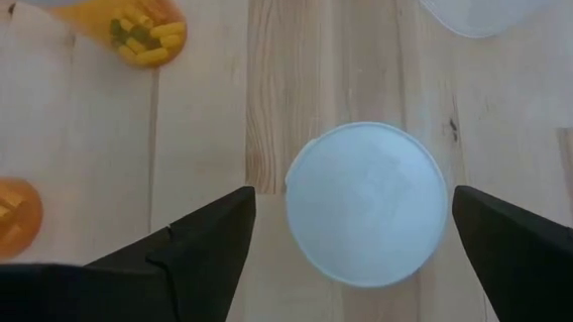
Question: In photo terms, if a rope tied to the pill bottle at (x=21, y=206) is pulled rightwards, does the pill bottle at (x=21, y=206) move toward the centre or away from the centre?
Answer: toward the centre

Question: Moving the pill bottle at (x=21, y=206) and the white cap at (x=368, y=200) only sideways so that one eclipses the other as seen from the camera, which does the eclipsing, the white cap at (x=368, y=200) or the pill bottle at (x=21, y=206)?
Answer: the white cap

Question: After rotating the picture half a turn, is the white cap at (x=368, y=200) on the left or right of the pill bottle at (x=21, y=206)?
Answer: left

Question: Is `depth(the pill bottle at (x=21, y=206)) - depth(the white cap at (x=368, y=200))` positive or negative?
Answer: positive

